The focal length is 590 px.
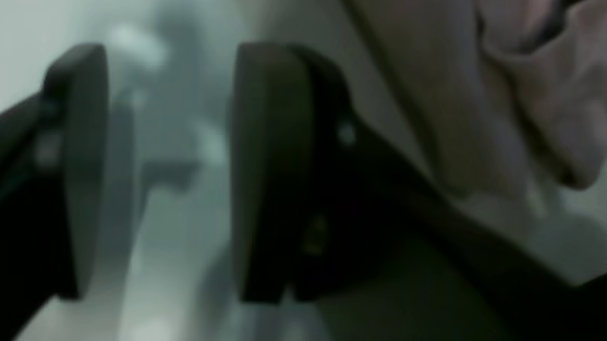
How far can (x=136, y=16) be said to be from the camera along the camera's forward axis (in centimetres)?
14.5

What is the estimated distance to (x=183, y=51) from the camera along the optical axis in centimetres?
15.3

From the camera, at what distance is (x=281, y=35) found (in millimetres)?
167

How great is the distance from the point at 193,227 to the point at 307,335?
0.165 ft

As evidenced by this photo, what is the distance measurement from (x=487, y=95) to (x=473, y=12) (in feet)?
0.08

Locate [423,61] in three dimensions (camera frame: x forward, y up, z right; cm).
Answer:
(17.1, 3.1, 3.2)

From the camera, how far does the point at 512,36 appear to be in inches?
7.16

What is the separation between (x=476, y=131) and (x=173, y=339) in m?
0.10

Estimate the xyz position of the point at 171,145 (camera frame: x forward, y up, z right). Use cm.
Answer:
(15.4, 0.7, -3.5)

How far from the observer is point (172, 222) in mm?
157

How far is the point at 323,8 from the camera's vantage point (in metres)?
0.17

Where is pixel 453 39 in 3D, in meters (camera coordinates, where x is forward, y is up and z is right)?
(0.169, 0.036, 0.040)

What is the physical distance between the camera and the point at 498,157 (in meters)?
0.18

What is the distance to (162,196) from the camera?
15.5 cm

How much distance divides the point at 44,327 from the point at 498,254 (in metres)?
0.11

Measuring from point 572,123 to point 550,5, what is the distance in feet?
0.12

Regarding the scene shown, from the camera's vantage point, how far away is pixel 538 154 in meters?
0.21

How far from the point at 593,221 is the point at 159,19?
0.18 metres
